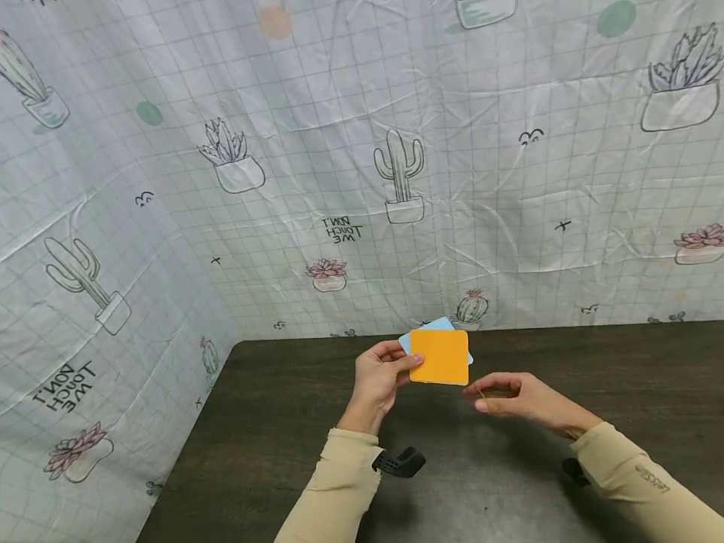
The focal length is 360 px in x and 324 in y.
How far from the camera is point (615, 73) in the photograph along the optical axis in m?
0.450

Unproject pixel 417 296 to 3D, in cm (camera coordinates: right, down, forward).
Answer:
(10.6, 5.2, 70.4)

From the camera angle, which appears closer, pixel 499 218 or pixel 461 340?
pixel 461 340

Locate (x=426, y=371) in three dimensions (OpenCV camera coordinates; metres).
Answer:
(0.090, 0.156, 0.518)

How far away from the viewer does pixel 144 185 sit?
0.574 metres

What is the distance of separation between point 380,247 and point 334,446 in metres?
0.350

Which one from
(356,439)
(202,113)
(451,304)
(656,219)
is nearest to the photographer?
(356,439)

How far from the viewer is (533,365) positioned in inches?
26.62

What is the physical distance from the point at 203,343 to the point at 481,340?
0.557 metres

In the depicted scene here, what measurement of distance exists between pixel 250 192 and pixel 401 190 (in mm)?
245

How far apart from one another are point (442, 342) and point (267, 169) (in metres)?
0.392

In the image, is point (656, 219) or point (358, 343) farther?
point (358, 343)

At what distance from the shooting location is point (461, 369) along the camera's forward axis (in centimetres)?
50.4

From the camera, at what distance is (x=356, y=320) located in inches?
29.82

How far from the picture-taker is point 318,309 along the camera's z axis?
29.33 inches

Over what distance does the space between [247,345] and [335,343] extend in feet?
0.676

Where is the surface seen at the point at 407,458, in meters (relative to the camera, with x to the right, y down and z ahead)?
(0.054, 0.248, 0.439)

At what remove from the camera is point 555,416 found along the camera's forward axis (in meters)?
0.451

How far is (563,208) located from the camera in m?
0.563

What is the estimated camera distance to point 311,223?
622 mm

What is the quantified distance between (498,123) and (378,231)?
0.794ft

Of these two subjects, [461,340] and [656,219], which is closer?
[461,340]

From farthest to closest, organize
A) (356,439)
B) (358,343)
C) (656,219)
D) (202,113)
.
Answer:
(358,343)
(656,219)
(202,113)
(356,439)
